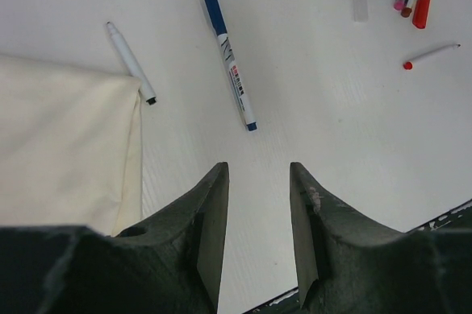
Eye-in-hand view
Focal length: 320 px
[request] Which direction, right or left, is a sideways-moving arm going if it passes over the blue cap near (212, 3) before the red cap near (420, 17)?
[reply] Right
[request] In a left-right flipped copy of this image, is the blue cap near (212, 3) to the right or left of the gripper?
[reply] Right
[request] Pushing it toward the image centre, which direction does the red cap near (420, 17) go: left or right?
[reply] Left
